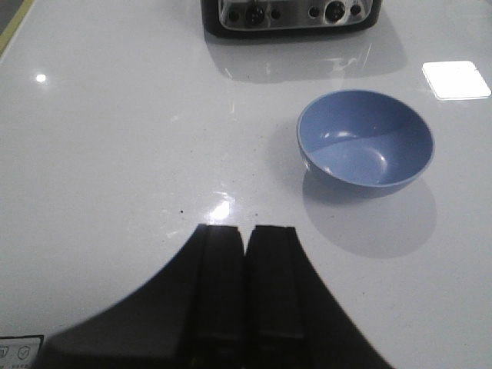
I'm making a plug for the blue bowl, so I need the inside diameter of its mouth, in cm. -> 13
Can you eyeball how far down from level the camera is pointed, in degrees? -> 54
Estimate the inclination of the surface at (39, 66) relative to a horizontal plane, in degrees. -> 0
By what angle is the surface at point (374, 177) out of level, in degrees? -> 5
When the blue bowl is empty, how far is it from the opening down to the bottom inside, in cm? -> 5
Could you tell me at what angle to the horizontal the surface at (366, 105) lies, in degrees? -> 65
